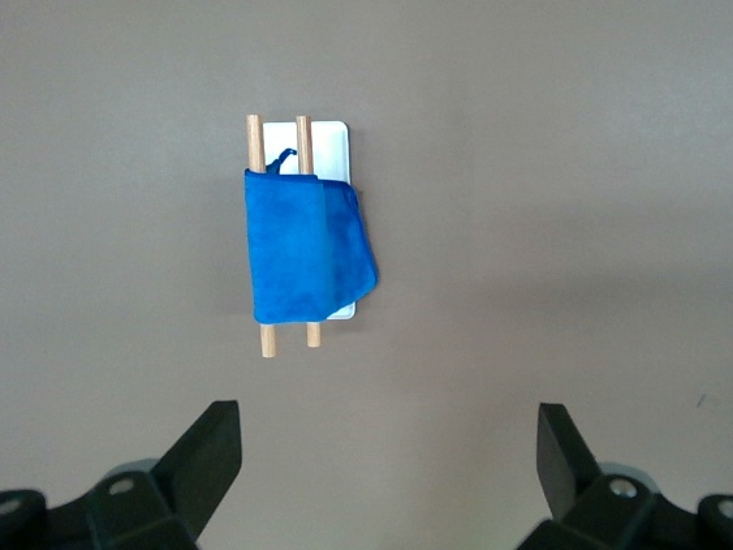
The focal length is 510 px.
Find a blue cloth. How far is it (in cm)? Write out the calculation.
Position in the image: (310, 257)
Edges: (305, 175), (317, 320)
Size in pixels = sqrt((317 - 305)**2 + (320 - 175)**2) = 145 px
Physical size ~ 15.1 cm
Distance from the camera = focal length * physical size / size in pixels = 510 * 15.1 / 145 = 53.1 cm
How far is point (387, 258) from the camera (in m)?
0.636
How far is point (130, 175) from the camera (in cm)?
62.0
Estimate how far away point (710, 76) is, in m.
0.600
